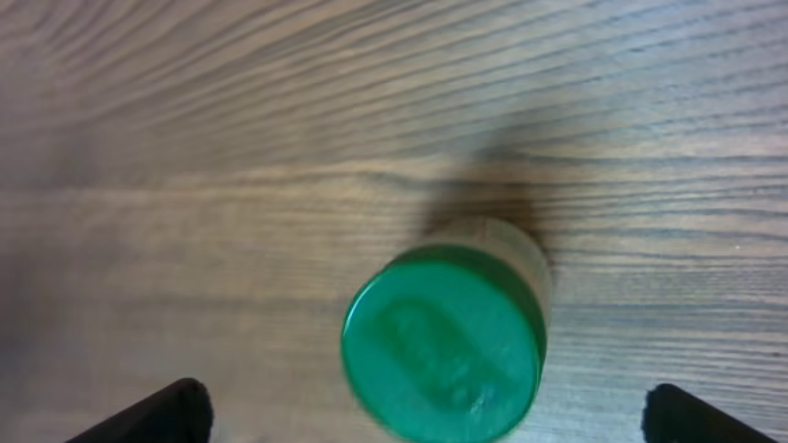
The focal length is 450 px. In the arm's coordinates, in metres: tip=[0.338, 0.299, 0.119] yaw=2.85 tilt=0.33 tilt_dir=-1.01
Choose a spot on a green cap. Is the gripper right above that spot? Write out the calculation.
Green cap: at (443, 340)
Going straight down, the gripper lands at: (472, 331)
Error right in the image ≈ -0.009 m
Error up in the image ≈ -0.005 m
Image right, in the arm's axes = (cos(yaw), sin(yaw)) = (cos(2.85), sin(2.85)) = (-0.958, 0.287)
Image up, in the arm's axes = (-sin(yaw), cos(yaw)) = (-0.287, -0.958)
Move = error right × image right + error up × image up = -0.009 × (-0.958, 0.287) + (-0.005) × (-0.287, -0.958) = (0.010, 0.002) m
New position = tip + move = (0.338, 0.299) + (0.010, 0.002) = (0.348, 0.301) m
Distance to move = √(0.010² + 0.002²) = 0.010 m
Lined up (within 0.02 m)? 0.010 < 0.02, so yes
